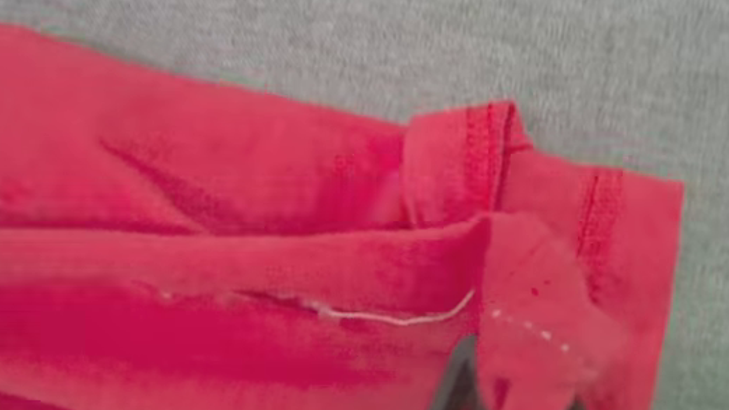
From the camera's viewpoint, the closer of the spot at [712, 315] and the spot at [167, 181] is the spot at [712, 315].
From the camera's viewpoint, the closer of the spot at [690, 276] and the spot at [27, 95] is the spot at [690, 276].
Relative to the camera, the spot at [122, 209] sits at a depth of 15.8 cm.
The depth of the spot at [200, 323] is 14.8 cm.
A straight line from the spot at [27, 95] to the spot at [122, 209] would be 3.6 cm long.
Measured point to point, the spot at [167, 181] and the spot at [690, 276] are 11.5 cm apart.
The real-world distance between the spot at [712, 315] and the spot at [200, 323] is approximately 10.7 cm.
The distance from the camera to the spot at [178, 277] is 14.7 cm.
